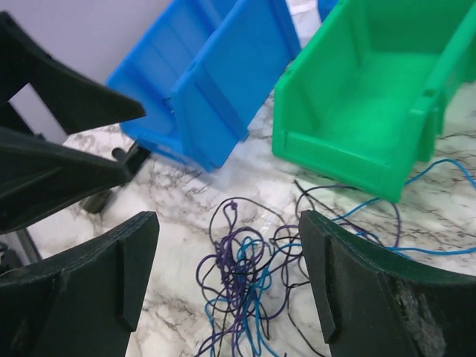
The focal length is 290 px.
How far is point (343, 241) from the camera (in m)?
0.099
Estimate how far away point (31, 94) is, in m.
0.581
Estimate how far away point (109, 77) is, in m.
0.352
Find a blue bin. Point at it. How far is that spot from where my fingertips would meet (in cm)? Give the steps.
Where the fingertips would meet: at (228, 218), depth ~ 14.9 cm
Blue bin: at (204, 68), depth ~ 27.7 cm
Ahead = object depth - fingertip depth = 27.7 - 14.9 = 12.8 cm
Right of the fingertips ~ -2.8 cm
Down from the fingertips ~ -12.5 cm
Straight-line distance = sqrt(ahead**2 + right**2 + down**2) = sqrt(12.8**2 + (-2.8)**2 + (-12.5)**2) = 18.1 cm
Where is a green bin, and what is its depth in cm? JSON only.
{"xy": [362, 98], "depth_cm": 29.9}
